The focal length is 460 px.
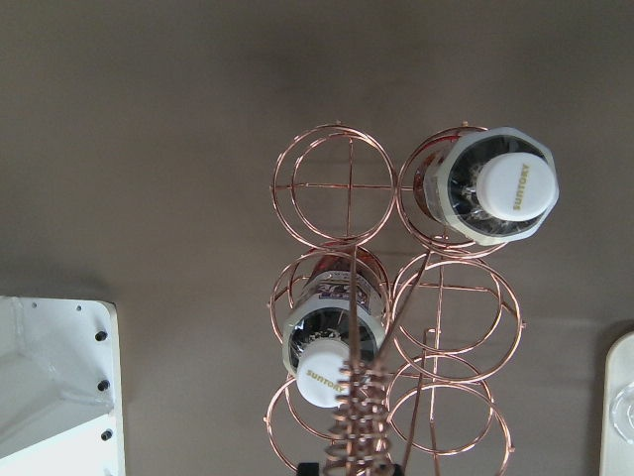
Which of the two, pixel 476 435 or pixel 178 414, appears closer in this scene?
pixel 476 435

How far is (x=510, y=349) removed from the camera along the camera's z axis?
0.46 meters

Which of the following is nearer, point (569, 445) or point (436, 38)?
point (436, 38)

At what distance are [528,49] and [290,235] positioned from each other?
0.932 feet

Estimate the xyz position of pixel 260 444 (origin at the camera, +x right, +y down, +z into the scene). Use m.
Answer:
(-0.064, 0.229, 0.517)

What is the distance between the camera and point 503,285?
0.45 meters

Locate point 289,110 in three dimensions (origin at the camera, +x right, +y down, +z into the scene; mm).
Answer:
(-28, -130, 461)

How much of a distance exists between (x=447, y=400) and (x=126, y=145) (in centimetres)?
43.2

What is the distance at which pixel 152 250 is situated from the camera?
50.4cm

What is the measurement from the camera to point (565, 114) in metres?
0.42

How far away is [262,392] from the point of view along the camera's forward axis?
1.665 ft

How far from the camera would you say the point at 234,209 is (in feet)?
1.59

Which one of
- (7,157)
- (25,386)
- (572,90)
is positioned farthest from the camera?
(7,157)

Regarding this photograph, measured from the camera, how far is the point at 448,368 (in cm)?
47.4

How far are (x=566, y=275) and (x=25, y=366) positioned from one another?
1.808 feet

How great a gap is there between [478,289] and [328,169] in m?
0.19

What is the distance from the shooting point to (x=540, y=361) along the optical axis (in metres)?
0.46

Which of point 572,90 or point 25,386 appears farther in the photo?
point 25,386

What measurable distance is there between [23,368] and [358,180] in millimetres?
393

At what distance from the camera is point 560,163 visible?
1.409 ft

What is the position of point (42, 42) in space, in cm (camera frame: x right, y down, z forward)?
(-29.5, -21.3, 49.1)

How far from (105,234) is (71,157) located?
91 mm

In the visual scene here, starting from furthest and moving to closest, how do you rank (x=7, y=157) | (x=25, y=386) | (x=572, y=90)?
(x=7, y=157)
(x=25, y=386)
(x=572, y=90)
